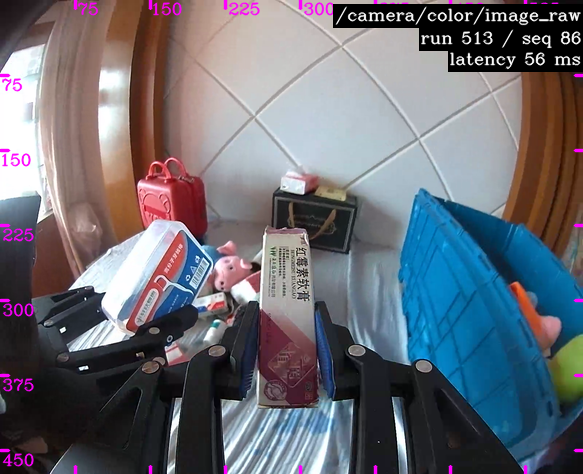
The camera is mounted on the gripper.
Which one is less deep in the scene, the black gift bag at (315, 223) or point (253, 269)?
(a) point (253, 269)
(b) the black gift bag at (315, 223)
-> a
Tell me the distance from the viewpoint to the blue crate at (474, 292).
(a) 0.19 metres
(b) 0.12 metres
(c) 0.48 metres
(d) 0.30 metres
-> a
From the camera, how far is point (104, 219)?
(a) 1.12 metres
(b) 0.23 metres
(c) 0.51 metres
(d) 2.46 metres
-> a
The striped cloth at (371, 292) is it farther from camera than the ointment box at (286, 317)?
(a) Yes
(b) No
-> a
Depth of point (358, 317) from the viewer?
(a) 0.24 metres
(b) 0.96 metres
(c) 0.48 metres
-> c
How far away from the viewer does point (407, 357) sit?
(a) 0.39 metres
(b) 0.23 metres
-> a
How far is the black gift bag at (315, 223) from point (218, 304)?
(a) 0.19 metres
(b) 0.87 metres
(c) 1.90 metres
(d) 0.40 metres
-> d
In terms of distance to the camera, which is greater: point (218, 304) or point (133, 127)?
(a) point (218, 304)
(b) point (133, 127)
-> b
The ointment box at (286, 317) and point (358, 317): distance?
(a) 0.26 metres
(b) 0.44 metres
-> b
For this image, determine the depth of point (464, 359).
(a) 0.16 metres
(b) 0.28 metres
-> a
